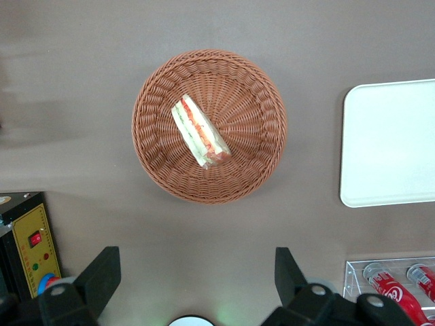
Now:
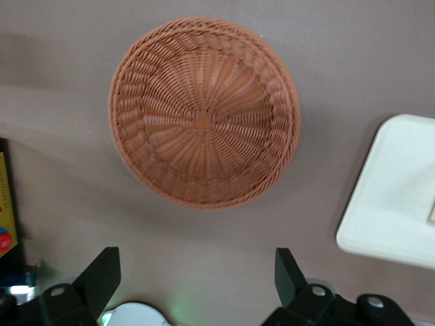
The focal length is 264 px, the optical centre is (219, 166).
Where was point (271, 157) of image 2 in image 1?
[270, 143]
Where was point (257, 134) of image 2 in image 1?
[253, 129]
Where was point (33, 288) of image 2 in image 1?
out of view
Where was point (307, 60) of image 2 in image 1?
[275, 64]
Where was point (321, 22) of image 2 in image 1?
[277, 35]
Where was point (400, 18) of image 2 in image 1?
[332, 20]
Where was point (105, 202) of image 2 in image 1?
[139, 225]
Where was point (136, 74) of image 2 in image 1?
[149, 106]
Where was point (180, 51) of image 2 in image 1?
[179, 81]
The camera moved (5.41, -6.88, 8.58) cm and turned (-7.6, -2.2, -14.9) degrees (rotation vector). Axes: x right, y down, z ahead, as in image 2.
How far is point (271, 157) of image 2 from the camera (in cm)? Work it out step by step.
In image 1: (270, 143)
Lens distortion: small
With the camera's turn undone = (270, 143) rotated by (7.6, 2.2, 14.9) degrees = (290, 123)
Parallax in y = 123 - 157 = -34 px
Pixels from centre = 123 - 166 = -43 px
Depth = (focal length * move down - pixels from centre * move ahead) / parallax = (264 * (-6.88) - (-43) * 8.58) / (-34) = (-1816.32 - (-368.94)) / (-34) = -1447.38 / (-34) = 42.6 cm
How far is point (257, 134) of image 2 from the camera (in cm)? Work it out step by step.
In image 1: (253, 129)
Lens distortion: small
With the camera's turn undone = (253, 129) rotated by (7.6, 2.2, 14.9) degrees = (278, 104)
Parallax in y = 104 - 134 = -30 px
Pixels from centre = 104 - 166 = -62 px
Depth = (focal length * move down - pixels from centre * move ahead) / parallax = (264 * (-6.88) - (-62) * 8.58) / (-30) = (-1816.32 - (-531.96)) / (-30) = -1284.36 / (-30) = 42.8 cm
